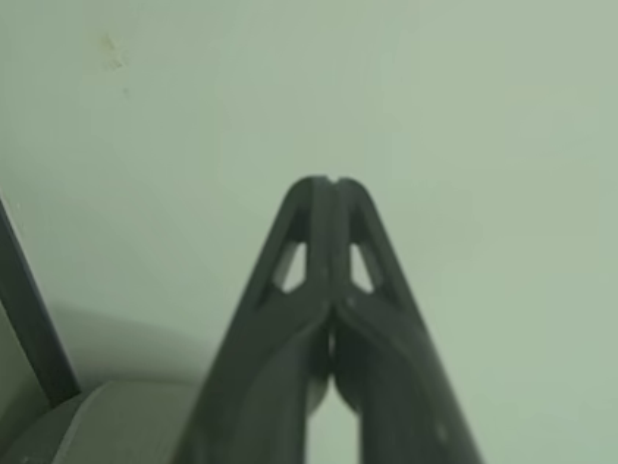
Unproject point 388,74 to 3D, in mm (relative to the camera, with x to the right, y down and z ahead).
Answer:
(69, -132, 585)

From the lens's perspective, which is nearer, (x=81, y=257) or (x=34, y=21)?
(x=34, y=21)

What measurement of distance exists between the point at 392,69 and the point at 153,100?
214 mm

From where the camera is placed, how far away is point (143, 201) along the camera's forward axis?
2.289 feet

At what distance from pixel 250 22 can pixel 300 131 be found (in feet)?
0.354

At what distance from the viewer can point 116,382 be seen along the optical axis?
0.826 metres

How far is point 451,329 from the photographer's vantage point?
745 millimetres

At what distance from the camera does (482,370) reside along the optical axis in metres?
0.774

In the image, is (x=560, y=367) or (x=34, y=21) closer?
(x=34, y=21)

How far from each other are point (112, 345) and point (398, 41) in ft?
1.609

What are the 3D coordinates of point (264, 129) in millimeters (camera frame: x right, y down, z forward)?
(-37, -92, 631)

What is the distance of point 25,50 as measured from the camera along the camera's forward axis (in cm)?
61.1

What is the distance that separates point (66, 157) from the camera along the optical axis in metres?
0.676

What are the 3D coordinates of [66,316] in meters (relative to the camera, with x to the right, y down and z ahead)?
(-0.269, 0.094, 0.810)

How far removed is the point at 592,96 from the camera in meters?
0.571

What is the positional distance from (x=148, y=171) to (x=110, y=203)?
60 millimetres

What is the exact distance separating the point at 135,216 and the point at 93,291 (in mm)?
124

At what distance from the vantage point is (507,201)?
644mm

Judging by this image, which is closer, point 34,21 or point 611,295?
point 34,21

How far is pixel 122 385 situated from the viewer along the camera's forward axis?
32.12 inches

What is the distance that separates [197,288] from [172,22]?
11.61 inches
